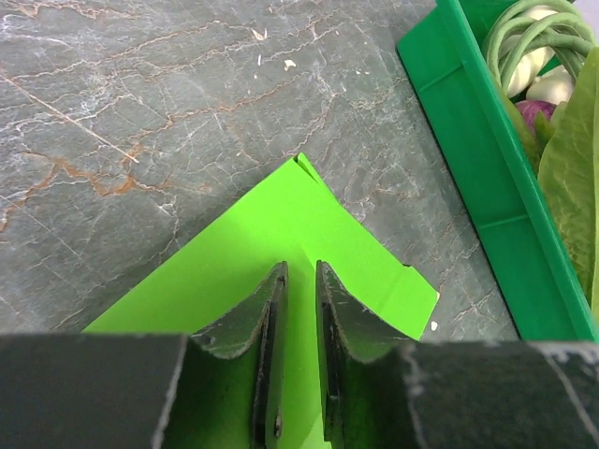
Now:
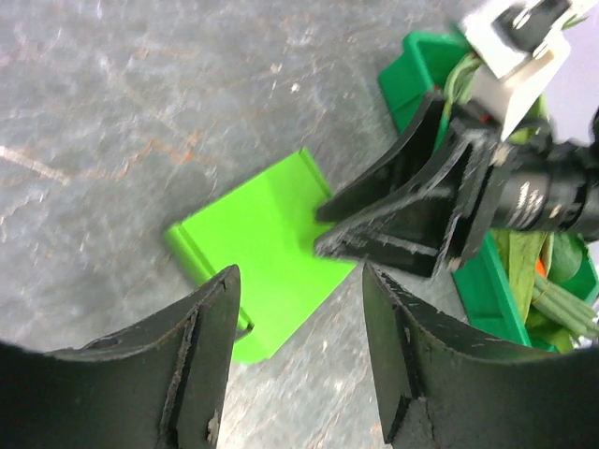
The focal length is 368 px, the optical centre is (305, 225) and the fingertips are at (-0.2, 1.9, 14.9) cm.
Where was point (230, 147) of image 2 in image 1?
[198, 160]
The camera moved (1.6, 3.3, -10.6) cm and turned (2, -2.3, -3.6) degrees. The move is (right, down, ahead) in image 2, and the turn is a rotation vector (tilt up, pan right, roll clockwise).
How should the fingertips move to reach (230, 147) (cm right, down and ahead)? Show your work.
In image 1: (198, 160)
Lens distortion: small
Without the rotation = (198, 160) rotated by (-2, 2.3, 3.6) degrees = (218, 168)
Shift in y = 168 - 147 = 21 px
Pixels from centre = 168 - 225 = -57 px
Depth = (focal length · move down - pixels from centre · move ahead) / shift = (368 · 3.3 - (-57) · (-10.6)) / 21 = (1214.4 - 604.2) / 21 = 610.2 / 21 = 29.1 cm
Right of the camera = (x - centre x) · depth / focal length = (230 - 305) · 29.1 / 368 = -5.9 cm
Down from the camera = (y - centre y) · depth / focal length = (147 - 225) · 29.1 / 368 = -6.2 cm
Offset = (right, down, depth) - fingertips = (-5.9, -6.2, 29.1) - (-0.2, 1.9, 14.9) = (-5.7, -8.1, 14.2) cm
Between the fingers? no
